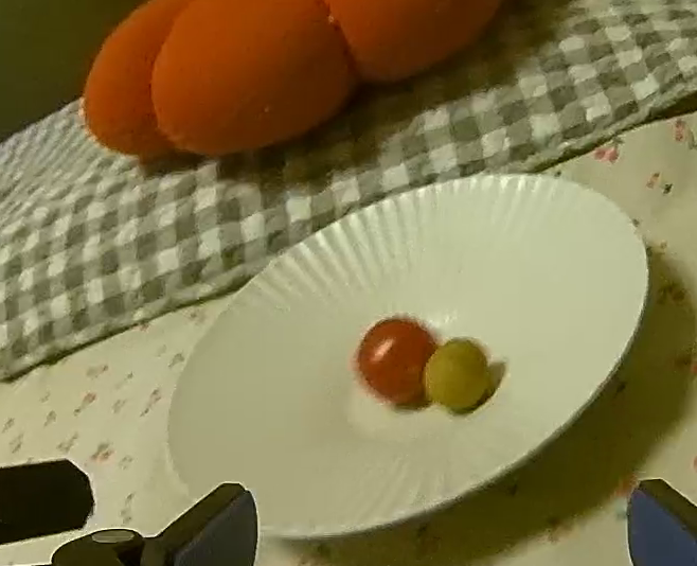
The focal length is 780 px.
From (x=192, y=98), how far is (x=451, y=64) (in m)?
0.165

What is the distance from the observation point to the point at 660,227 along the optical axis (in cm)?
35.6

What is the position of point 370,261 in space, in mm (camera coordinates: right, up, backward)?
(11, 11, -396)

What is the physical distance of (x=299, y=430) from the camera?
0.333 meters

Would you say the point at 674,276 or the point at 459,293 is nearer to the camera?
the point at 674,276

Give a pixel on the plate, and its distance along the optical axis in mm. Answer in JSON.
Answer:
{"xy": [274, 338], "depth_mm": 379}

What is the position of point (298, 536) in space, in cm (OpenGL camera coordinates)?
(-1.7, -8.1, -24.4)

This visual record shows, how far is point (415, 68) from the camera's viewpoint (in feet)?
1.518

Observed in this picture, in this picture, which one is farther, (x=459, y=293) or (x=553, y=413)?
(x=459, y=293)

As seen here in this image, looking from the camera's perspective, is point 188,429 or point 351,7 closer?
point 188,429

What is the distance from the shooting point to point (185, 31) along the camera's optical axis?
471mm

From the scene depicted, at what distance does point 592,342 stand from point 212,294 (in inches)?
10.67

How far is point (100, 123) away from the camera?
20.58 inches

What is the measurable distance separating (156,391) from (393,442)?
0.169 meters

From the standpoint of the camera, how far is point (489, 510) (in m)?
0.270

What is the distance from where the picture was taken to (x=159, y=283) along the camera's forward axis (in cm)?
49.6

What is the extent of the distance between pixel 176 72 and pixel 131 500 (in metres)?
0.251

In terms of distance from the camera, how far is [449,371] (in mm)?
306
